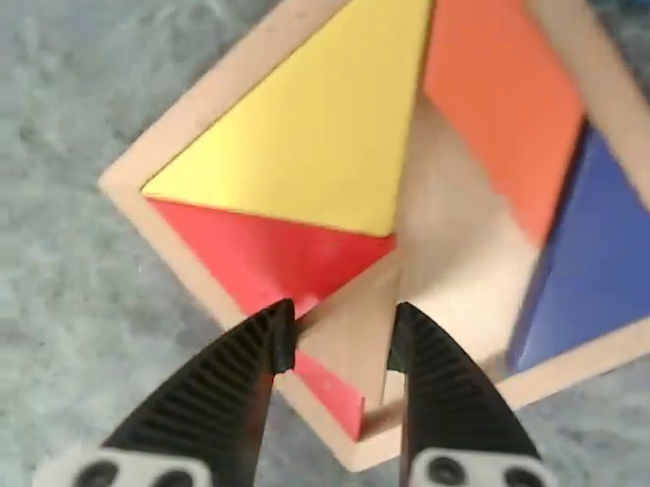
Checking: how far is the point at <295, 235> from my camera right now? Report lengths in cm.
About 12.8 centimetres.
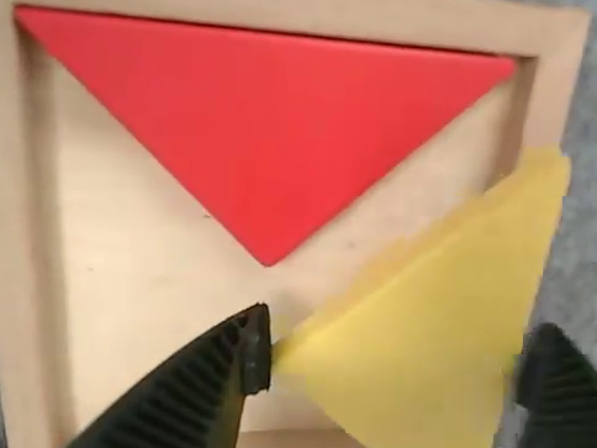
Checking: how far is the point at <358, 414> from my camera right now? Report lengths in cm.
About 12.4 centimetres.
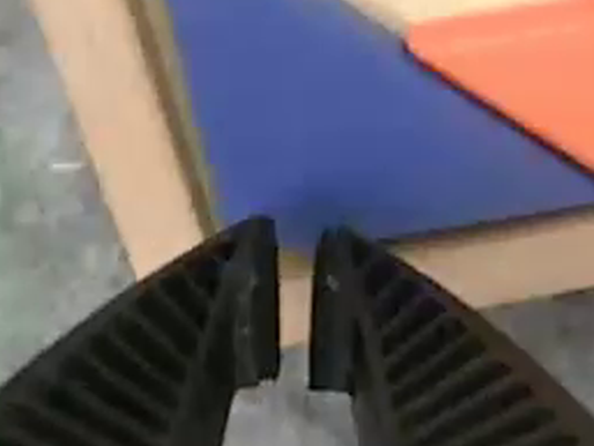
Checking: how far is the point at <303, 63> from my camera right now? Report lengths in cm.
About 12.4 centimetres.
